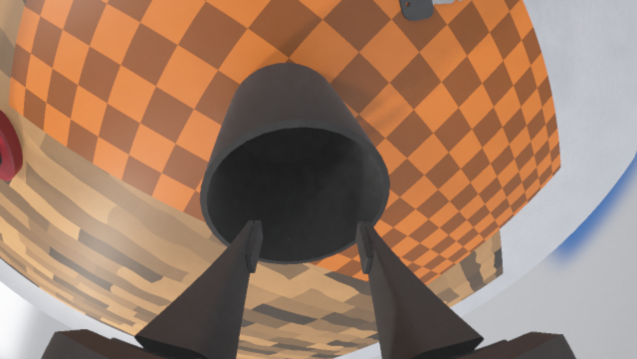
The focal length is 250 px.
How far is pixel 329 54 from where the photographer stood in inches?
6.49

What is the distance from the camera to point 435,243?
346mm

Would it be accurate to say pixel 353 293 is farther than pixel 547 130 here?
Yes

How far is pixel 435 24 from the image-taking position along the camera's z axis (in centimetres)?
15.7

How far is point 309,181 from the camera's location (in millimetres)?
187

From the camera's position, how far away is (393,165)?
0.24 m

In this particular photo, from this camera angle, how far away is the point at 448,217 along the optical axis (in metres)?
0.31

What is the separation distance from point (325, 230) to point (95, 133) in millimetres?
214

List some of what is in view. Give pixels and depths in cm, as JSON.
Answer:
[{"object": "mug", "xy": [293, 168], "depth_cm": 20.5}]

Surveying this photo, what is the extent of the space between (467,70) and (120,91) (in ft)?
0.96

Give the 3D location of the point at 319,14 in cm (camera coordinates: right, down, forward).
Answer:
(0.1, -11.1, 14.6)

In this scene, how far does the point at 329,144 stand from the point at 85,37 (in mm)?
221

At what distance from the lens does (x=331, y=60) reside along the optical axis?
168 mm

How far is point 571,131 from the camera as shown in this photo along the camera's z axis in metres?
1.15

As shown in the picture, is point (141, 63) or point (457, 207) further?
point (457, 207)

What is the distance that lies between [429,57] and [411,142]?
81 mm

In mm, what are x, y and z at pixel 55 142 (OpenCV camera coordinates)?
(-259, -37, 149)

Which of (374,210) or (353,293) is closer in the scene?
(374,210)
